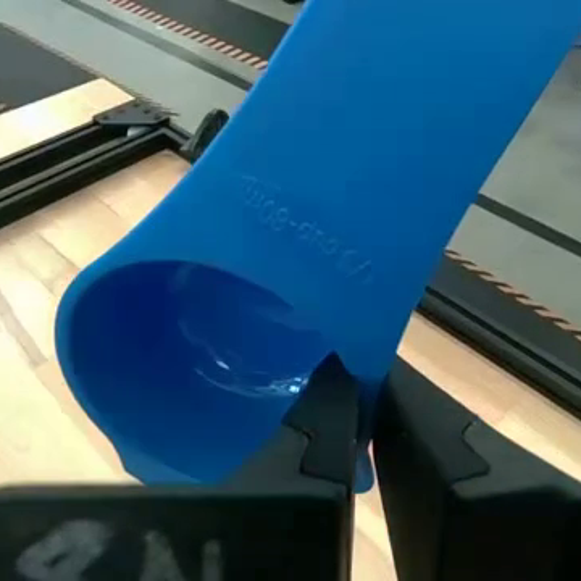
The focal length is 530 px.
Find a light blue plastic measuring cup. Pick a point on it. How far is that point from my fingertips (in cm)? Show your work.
Where the fingertips would meet: at (367, 378), depth: about 10.9 cm
Light blue plastic measuring cup: at (267, 273), depth: about 9.3 cm
Ahead = object depth - fingertip depth = 9.3 - 10.9 = -1.6 cm
Right of the fingertips: about -1.9 cm
Down from the fingertips: about -2.1 cm
Distance = sqrt(ahead^2 + right^2 + down^2) = sqrt((-1.6)^2 + (-1.9)^2 + (-2.1)^2) = 3.3 cm
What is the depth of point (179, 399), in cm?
12.7
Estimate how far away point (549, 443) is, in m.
0.34
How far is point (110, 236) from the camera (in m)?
0.47
